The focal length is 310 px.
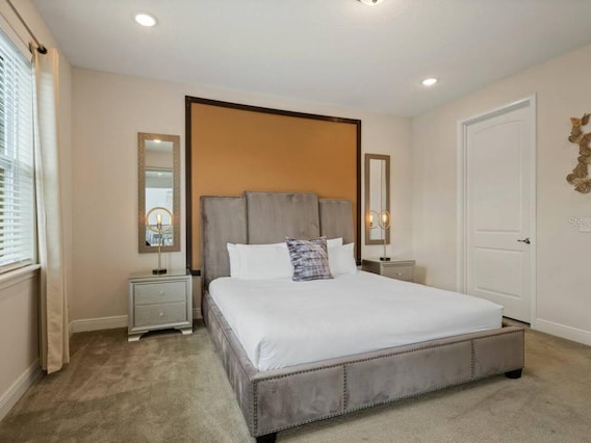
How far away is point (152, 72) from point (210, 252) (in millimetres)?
1995

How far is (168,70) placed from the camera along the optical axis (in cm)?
317

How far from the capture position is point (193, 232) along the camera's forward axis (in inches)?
137

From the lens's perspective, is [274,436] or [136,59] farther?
[136,59]

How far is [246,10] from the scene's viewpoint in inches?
90.6

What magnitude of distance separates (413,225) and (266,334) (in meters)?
3.73

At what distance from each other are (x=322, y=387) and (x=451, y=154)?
3.64m

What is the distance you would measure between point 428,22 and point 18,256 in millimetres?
3450

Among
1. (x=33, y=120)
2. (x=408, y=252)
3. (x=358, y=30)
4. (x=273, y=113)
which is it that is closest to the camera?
(x=33, y=120)

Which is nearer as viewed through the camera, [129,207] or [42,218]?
[42,218]

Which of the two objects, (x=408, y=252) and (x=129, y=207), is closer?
(x=129, y=207)

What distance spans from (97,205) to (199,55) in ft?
5.99

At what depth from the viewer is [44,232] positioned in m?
2.19

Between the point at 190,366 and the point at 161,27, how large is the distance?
2711mm

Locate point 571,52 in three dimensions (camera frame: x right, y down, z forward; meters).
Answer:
(2.55, -1.56, 2.94)

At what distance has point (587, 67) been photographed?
284cm

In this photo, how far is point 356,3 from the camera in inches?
88.3

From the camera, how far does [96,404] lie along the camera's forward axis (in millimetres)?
1871

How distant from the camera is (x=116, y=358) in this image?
98.6 inches

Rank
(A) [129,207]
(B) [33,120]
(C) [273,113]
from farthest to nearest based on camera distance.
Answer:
1. (C) [273,113]
2. (A) [129,207]
3. (B) [33,120]

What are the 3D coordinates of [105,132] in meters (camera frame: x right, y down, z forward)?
(-1.98, -0.93, 3.18)

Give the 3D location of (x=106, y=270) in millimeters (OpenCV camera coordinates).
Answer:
(-1973, 517, 3183)

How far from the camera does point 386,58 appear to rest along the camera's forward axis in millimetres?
3012
